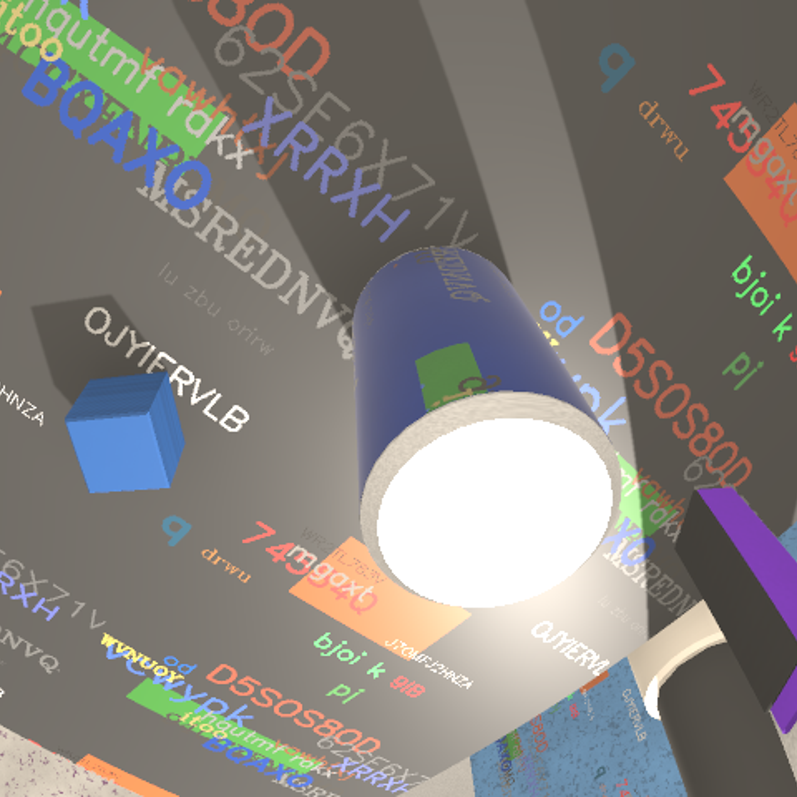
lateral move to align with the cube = 0.073 metres left
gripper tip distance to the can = 0.065 metres
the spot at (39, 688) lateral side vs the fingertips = left
